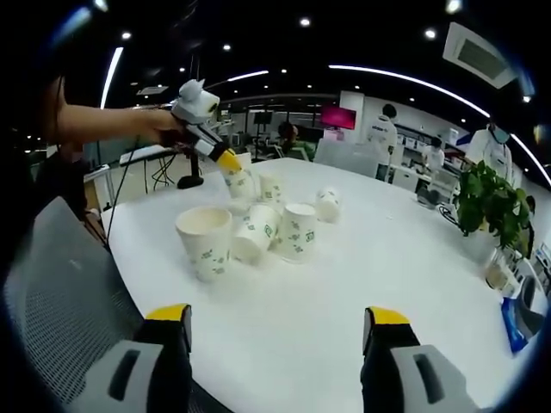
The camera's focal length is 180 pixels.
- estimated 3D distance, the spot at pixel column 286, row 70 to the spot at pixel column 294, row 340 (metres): 4.715
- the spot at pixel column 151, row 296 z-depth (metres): 0.176
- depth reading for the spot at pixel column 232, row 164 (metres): 0.308
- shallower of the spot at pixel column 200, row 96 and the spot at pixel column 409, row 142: spot at pixel column 200, row 96
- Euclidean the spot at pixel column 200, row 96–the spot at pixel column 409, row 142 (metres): 5.028
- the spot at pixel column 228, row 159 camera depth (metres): 0.302
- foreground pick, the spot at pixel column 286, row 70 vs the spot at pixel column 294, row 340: spot at pixel column 294, row 340
